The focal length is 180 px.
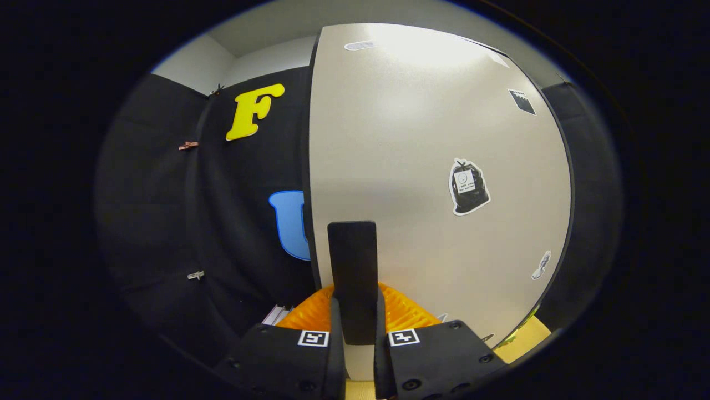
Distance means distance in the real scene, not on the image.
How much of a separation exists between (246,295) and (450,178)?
3.043 ft

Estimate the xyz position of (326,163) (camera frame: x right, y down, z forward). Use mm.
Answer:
(-27, -42, 146)

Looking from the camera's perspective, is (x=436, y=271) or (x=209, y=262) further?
(x=209, y=262)

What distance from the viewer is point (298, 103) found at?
0.61 m

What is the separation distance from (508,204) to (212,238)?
1.02 metres

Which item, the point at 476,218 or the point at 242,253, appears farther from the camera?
the point at 242,253

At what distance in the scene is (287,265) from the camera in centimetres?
62.8

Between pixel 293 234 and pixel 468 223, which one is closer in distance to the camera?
pixel 468 223

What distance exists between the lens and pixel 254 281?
2.098 feet

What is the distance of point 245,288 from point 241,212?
1.352 ft

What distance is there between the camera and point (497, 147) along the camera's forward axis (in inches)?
5.38

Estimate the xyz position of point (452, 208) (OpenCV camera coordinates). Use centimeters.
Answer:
(8.2, 0.1, 14.7)

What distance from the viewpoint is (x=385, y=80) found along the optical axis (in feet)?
0.45

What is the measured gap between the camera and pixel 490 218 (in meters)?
0.15

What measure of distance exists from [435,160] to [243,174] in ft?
2.47

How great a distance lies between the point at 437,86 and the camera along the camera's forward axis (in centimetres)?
13.5

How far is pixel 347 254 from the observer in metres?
0.11

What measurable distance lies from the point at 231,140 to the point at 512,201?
0.94 metres

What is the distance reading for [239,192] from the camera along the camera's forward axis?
64.9 cm

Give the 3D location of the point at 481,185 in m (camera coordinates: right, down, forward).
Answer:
(0.113, -0.023, 0.142)

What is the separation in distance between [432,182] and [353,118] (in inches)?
3.72
